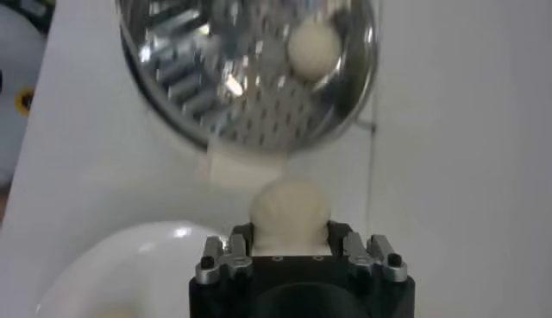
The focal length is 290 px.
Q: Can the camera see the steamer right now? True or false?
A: true
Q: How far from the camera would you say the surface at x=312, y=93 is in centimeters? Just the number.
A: 39.8
